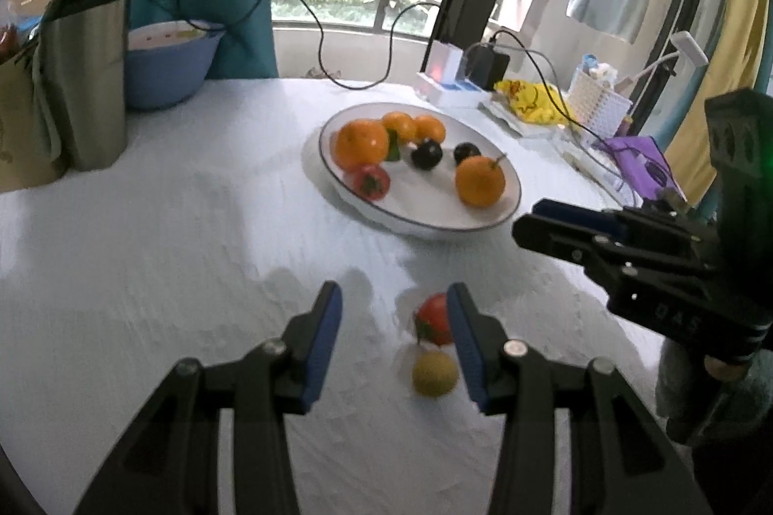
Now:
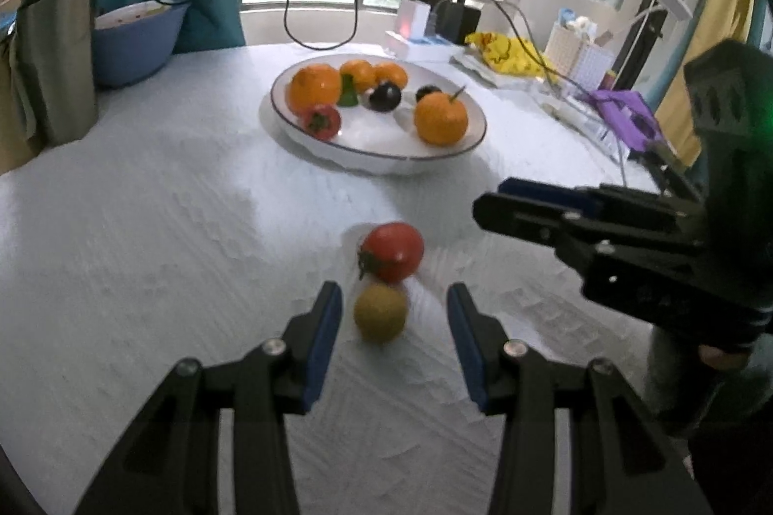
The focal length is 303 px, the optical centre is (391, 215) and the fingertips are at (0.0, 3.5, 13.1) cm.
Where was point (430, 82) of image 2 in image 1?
[468, 139]
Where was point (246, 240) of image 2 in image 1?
[303, 302]
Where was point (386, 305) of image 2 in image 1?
[440, 367]
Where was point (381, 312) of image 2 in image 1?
[435, 373]
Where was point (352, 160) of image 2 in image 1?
[403, 226]
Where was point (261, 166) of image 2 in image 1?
[310, 222]
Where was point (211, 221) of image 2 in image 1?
[267, 280]
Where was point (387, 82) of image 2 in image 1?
[430, 140]
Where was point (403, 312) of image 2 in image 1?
[455, 374]
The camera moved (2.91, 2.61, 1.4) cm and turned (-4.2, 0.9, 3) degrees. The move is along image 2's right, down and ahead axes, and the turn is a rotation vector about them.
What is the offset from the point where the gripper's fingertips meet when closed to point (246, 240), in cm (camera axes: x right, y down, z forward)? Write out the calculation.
Same point in image 1: (303, 302)
Lens distortion: too large to triangulate
Depth by eye ≈ 15.0 cm
Right of the camera ≈ -7.9 cm
Down from the camera ≈ 1.3 cm
From the fingertips = (right, down, depth) - fingertips = (-7.9, 1.3, 15.0) - (0.0, 3.5, 13.1) = (-7.9, -2.2, 1.9) cm
Between the fingers? no
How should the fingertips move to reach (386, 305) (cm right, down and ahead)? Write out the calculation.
Same point in image 1: (440, 367)
Lens distortion: too large to triangulate
Depth by eye ≈ 12.5 cm
Right of the camera = (x - centre x) * depth / focal length = (386 - 391) * 12.5 / 303 = -0.2 cm
Down from the camera = (y - centre y) * depth / focal length = (305 - 215) * 12.5 / 303 = 3.7 cm
From the fingertips = (right, down, depth) - fingertips = (-0.2, 3.7, 12.5) - (0.0, 3.5, 13.1) = (-0.2, 0.2, -0.6) cm
Between the fingers? yes
